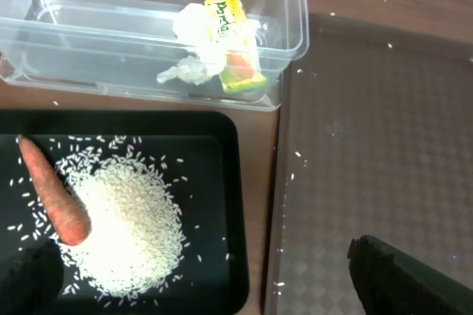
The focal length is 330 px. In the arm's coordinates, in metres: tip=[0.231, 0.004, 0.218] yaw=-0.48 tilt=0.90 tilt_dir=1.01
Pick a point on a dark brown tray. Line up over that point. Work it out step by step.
Dark brown tray: pixel (401, 143)
Where the gripper would land: (176, 279)
Gap right in the image ≈ 0.256 m
Gap up in the image ≈ 0.148 m
Image right, in the arm's axes = (cos(yaw), sin(yaw)) = (cos(-0.48), sin(-0.48)) = (0.887, -0.462)
Image up, in the arm's axes = (-sin(yaw), cos(yaw)) = (0.462, 0.887)
Move = gap right × image right + gap up × image up = 0.256 × (0.887, -0.462) + 0.148 × (0.462, 0.887) = (0.295, 0.013) m
New position = tip + move = (0.231, 0.004) + (0.295, 0.013) = (0.526, 0.017) m
Length of the move = √(0.295² + 0.013²) = 0.295 m
Lined up before moving (within 0.02 m)? 0.295 ≥ 0.02, so no
